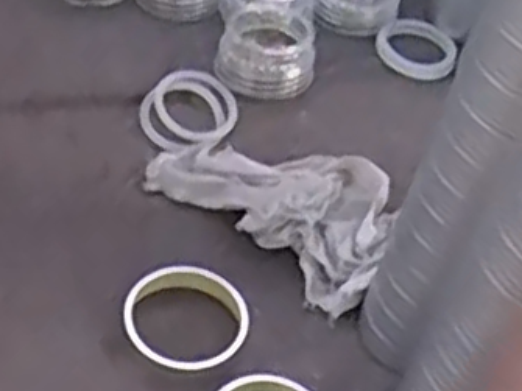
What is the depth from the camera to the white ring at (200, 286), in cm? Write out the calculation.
Edges: (121, 319), (249, 319)
Actual size across the view: about 7.0 cm
Size in the image = 249 - 121 = 128 px
Focal length: about 960 px
Distance = focal length * actual size / size in the image = 960 * 7.0 / 128 = 52.5 cm
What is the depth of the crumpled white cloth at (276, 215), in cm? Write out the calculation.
Edges: (157, 154), (362, 300)
Actual size across the view: about 14.9 cm
Size in the image = sqrt((362 - 157)^2 + (300 - 154)^2) = 252 px
Distance = focal length * actual size / size in the image = 960 * 14.9 / 252 = 56.8 cm
